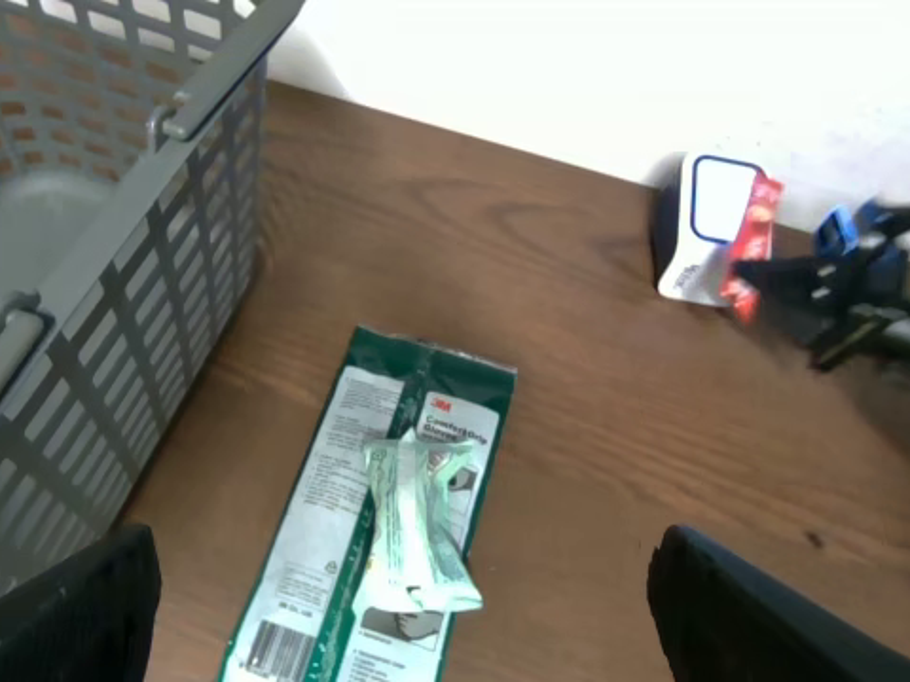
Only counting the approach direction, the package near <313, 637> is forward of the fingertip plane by 20 cm.
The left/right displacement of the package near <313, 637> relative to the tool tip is 6 cm left.
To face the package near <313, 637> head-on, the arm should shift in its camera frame down.
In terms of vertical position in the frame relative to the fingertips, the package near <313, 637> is further down.
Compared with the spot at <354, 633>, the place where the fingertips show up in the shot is higher.
